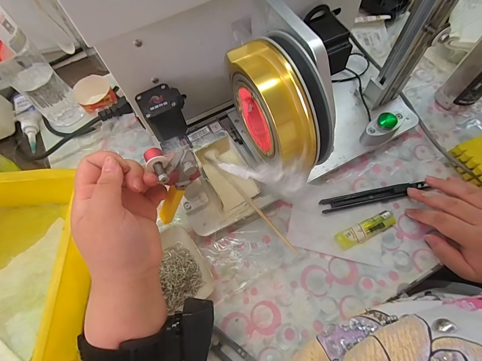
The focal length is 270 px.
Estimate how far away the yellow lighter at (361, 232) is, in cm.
32.9
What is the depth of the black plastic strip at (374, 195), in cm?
35.0
